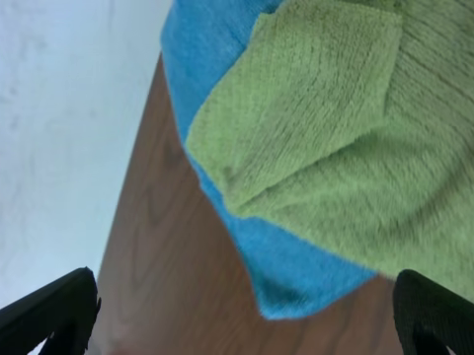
> Which way should the end effector shift to line up with the green cloth located at x=374, y=139, left or right?
a) right b) left
a) right
> How far ahead along the tool axis is the green cloth located at x=374, y=139 from the TCP?
a) 4.2 inches b) 7.8 inches
a) 4.2 inches
